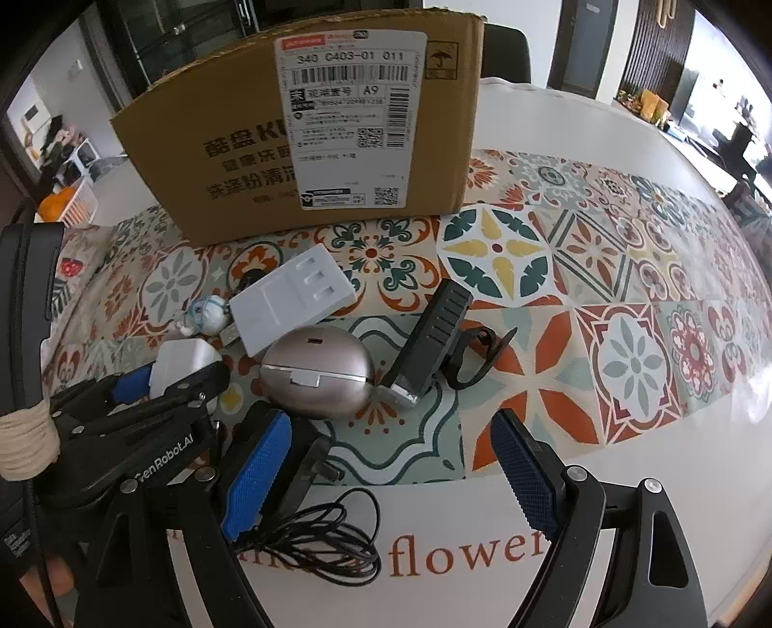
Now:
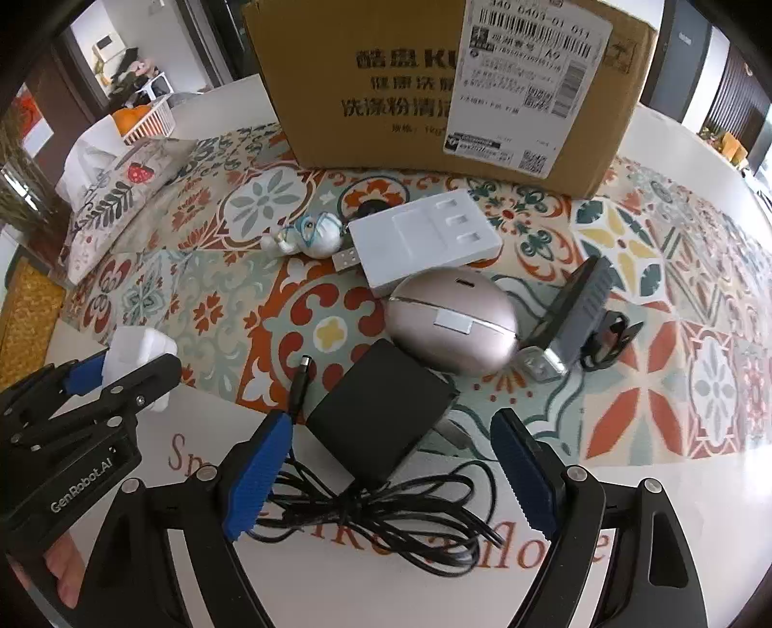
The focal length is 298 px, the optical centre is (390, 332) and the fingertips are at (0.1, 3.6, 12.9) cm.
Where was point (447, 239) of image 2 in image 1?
[305, 299]
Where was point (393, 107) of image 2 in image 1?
[248, 183]
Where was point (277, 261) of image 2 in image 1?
[187, 341]
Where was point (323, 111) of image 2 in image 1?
[196, 199]
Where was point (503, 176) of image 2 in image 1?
[365, 215]
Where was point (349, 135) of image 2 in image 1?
[222, 215]
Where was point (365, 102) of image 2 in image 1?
[225, 184]
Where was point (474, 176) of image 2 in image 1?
[339, 222]
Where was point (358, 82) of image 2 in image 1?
[214, 169]
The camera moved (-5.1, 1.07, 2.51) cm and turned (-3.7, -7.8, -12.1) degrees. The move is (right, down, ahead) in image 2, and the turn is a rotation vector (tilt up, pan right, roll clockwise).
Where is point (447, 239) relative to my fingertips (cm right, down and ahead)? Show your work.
Match in image 1: (305, 299)
Lens distortion: small
With the camera's turn undone = (305, 299) rotated by (3.7, 7.8, 12.1) degrees = (357, 268)
Disparity in x = 357 − 447 = -90 px
Pixels from centre = 357 − 390 = -33 px
Depth = (focal length × move right − pixels from centre × move ahead) ÷ disparity = (298 × (-5.1) − (-33) × 2.51) ÷ (-90) = (-1519.8 − (-82.83)) ÷ (-90) = -1436.97 ÷ (-90) = 16.0 cm
Right of the camera ≈ 3.2 cm
Down from the camera ≈ -5.2 cm
Offset = (right, down, depth) − fingertips = (3.2, -5.2, 16.0) − (0.1, 3.6, 12.9) = (3.1, -8.8, 3.1) cm
Would the fingertips close on that exact spot? no
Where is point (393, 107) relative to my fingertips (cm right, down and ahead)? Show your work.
Match in image 1: (248, 183)
Lens distortion: too large to triangulate
Depth by eye ≈ 14.4 cm
Right of the camera ≈ 0.2 cm
Down from the camera ≈ -13.8 cm
Offset = (right, down, depth) − fingertips = (0.2, -13.8, 14.4) − (0.1, 3.6, 12.9) = (0.1, -17.4, 1.5) cm
Would the fingertips close on that exact spot? no
